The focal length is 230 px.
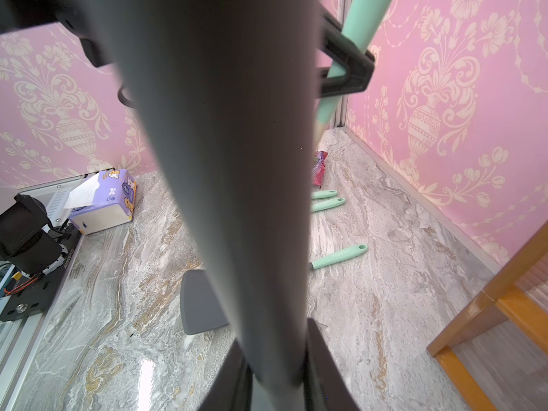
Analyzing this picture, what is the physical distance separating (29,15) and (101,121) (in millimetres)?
568

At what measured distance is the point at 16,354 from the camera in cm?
35.1

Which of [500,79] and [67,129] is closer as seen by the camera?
[500,79]

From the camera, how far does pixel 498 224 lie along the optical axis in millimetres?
376

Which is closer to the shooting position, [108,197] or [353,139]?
[108,197]

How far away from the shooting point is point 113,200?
48.6 centimetres

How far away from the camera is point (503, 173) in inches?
13.72

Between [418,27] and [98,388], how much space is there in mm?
751

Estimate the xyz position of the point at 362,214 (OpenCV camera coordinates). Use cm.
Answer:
(18.4, 1.8, 47.5)

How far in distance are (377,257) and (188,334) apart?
32.1 centimetres

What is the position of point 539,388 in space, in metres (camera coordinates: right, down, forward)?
(0.307, 0.197, 0.266)

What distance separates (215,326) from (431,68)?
55.6 centimetres

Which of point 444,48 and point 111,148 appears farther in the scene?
point 111,148

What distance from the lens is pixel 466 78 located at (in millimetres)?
366

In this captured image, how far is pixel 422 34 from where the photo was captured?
42.5 centimetres

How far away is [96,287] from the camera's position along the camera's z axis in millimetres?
417

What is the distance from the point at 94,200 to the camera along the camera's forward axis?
48.3 centimetres

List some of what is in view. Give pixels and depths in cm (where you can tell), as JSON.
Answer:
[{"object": "pole", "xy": [231, 177]}, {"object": "mint handle", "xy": [358, 28], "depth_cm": 12.5}]
